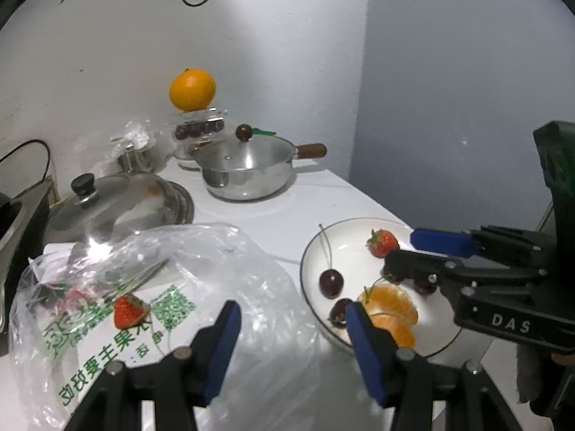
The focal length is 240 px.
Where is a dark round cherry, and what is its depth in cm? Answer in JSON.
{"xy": [331, 281], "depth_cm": 22.6}
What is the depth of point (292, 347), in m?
0.182
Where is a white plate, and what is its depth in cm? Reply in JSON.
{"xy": [435, 331], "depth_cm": 20.2}
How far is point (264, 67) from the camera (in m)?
0.519
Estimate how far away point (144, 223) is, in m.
0.290
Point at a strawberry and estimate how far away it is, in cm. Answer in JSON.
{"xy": [382, 243], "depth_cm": 26.7}
